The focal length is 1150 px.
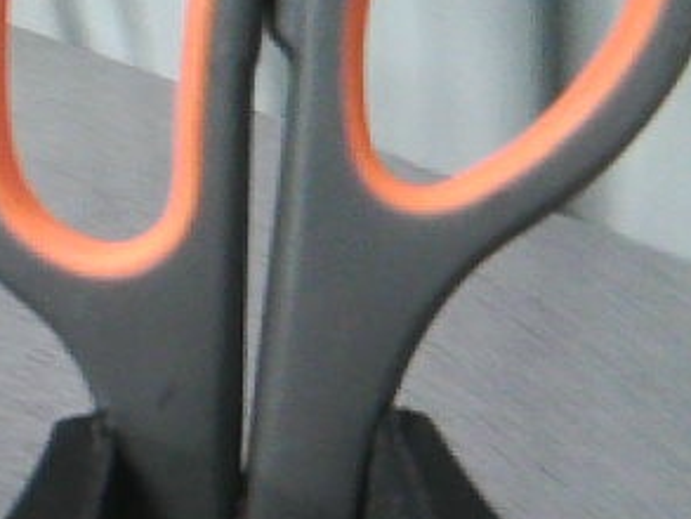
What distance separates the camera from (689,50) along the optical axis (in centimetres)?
10.3

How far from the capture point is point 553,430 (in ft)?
1.487

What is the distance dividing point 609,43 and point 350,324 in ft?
0.111

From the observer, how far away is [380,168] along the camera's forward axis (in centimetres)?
10.2

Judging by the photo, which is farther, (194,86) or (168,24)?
(168,24)

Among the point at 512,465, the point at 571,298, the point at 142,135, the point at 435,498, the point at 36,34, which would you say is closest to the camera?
the point at 435,498

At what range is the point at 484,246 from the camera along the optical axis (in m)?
0.103

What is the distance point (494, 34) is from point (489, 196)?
452 millimetres

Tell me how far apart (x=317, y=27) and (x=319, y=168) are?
12 millimetres

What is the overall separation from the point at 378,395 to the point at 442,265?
0.51 inches

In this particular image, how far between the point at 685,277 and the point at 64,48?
422 mm

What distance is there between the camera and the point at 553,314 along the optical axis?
51.0 centimetres

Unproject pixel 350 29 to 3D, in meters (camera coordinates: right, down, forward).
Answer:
(0.000, -0.020, 0.099)

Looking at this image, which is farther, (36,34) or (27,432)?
(36,34)

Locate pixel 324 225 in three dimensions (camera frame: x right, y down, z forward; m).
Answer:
(-0.002, -0.003, 0.101)

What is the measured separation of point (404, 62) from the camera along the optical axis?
0.573 metres

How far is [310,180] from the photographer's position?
100 millimetres

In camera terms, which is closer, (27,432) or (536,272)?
(27,432)

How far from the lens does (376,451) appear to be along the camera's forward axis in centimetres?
10.5

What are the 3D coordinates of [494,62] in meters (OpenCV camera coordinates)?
(0.070, -0.093, 0.547)

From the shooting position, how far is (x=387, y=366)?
0.104m

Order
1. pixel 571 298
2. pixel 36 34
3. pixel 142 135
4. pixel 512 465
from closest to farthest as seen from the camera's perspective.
pixel 512 465
pixel 571 298
pixel 142 135
pixel 36 34
